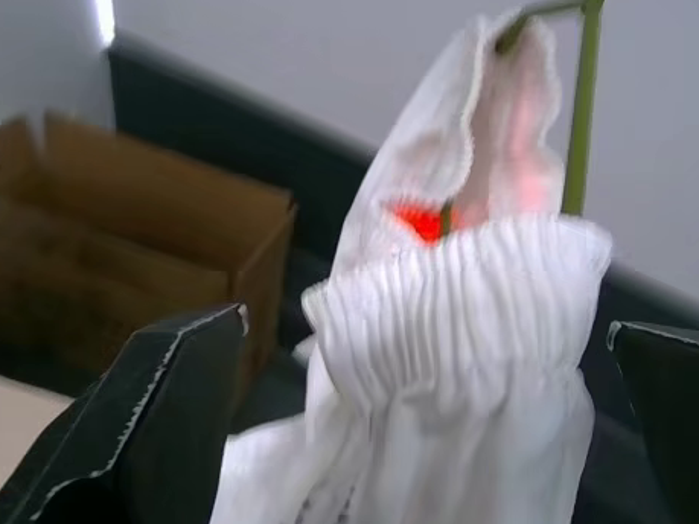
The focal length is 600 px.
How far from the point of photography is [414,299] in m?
0.103

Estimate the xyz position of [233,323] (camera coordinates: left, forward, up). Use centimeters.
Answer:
(1.8, 9.8, -1.0)

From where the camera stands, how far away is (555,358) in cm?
9.6

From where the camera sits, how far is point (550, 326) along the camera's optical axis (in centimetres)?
9.6

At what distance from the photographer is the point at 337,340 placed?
0.363 ft

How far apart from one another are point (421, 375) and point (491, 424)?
1.4 centimetres

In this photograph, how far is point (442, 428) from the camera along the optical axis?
0.325ft

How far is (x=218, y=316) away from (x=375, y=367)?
0.099ft

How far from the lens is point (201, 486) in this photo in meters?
0.077

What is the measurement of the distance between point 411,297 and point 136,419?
0.053m

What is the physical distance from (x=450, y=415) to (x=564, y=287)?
0.028 meters

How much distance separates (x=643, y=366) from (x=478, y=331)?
0.026m

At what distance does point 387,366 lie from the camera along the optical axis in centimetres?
10.5

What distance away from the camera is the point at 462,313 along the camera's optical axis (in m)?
0.098

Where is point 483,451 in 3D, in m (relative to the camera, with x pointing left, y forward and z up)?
(-0.022, 0.095, -0.030)

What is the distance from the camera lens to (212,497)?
0.082 meters

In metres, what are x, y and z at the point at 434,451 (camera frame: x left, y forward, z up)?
(-0.014, 0.099, -0.032)
